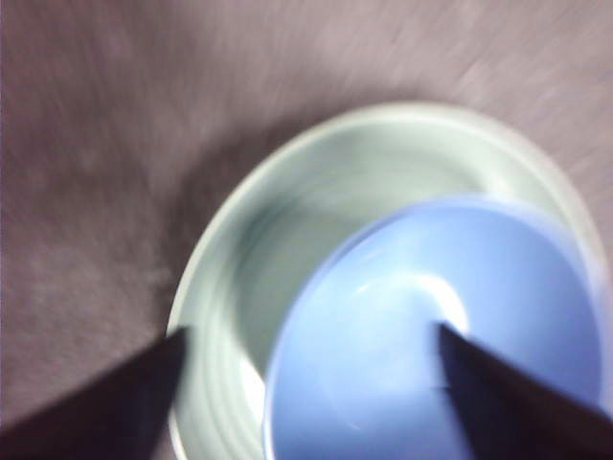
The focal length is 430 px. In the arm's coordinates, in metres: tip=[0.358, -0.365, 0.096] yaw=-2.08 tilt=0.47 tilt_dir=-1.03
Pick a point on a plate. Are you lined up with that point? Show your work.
Plate: at (371, 162)
Going straight down, the gripper lands at: (280, 307)
Offset right in the image ≈ 0.036 m
Offset up in the image ≈ 0.060 m
Image right, in the arm's axes = (cos(yaw), sin(yaw)) = (cos(-2.08), sin(-2.08)) = (-0.487, -0.873)
Image up, in the arm's axes = (-sin(yaw), cos(yaw)) = (0.873, -0.487)
Move = offset right × image right + offset up × image up = 0.036 × (-0.487, -0.873) + 0.060 × (0.873, -0.487) = (0.035, -0.061) m
Target = tip + move = (0.358, -0.365) + (0.035, -0.061) = (0.393, -0.426) m
Length of the move = √(0.035² + (-0.061)²) = 0.070 m
Lined up (within 0.02 m)? 0.070 ≥ 0.02, so no
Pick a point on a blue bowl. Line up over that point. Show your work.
Blue bowl: at (486, 267)
Going straight down, the gripper lands at: (280, 307)
Offset right in the image ≈ 0.084 m
Offset up in the image ≈ 0.016 m
Image right, in the arm's axes = (cos(yaw), sin(yaw)) = (cos(-2.08), sin(-2.08)) = (-0.487, -0.873)
Image up, in the arm's axes = (-sin(yaw), cos(yaw)) = (0.873, -0.487)
Move = offset right × image right + offset up × image up = 0.084 × (-0.487, -0.873) + 0.016 × (0.873, -0.487) = (-0.027, -0.081) m
Target = tip + move = (0.358, -0.365) + (-0.027, -0.081) = (0.331, -0.446) m
Length of the move = √((-0.027)² + (-0.081)²) = 0.085 m
Lined up before the move (within 0.02 m)? 0.085 ≥ 0.02, so no
